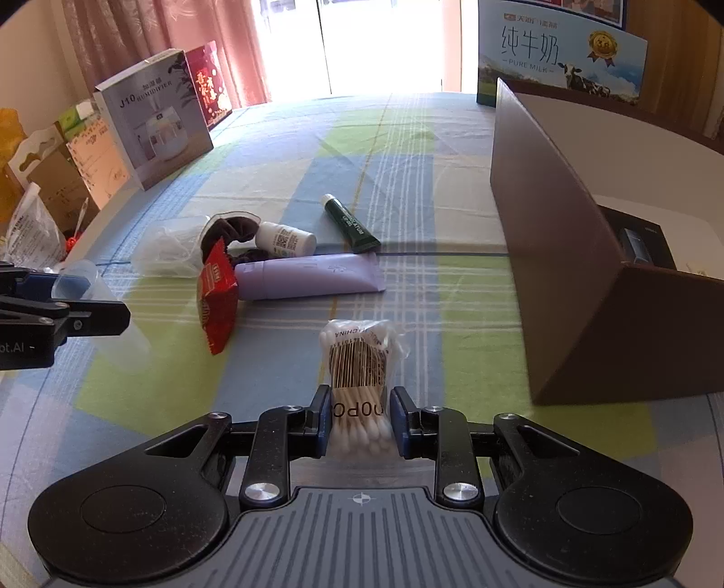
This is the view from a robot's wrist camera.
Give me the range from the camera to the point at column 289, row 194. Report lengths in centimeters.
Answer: 33.2
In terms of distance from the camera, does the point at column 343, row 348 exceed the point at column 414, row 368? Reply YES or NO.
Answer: NO.
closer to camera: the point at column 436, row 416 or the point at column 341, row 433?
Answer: point at column 436, row 416
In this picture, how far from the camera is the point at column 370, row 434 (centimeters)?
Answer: 12.3
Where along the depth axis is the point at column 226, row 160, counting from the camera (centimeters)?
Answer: 41.2
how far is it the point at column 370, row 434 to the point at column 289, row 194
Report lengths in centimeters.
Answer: 28.0
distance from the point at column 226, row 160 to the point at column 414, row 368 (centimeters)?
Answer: 39.1
